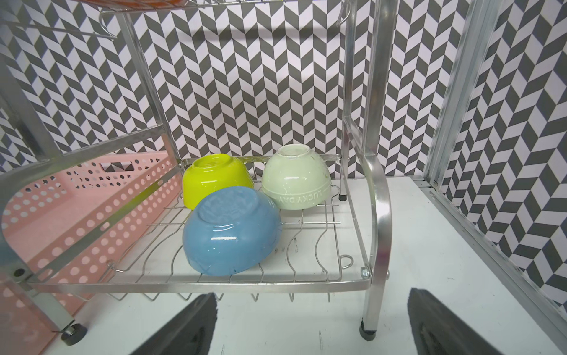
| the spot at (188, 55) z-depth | 37.2 cm |
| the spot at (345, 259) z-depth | 27.1 cm |
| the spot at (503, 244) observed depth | 31.9 cm |
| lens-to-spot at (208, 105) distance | 41.0 cm |
